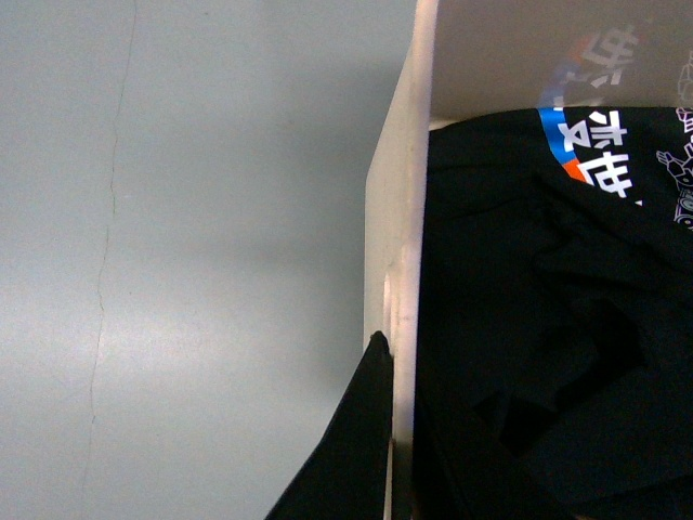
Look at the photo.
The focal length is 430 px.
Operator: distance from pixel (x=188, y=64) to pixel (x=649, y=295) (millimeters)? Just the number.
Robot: 375
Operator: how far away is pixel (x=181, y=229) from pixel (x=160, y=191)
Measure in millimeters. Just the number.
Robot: 36
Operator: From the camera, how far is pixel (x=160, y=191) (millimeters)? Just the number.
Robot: 346
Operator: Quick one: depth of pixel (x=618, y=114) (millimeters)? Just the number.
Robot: 261
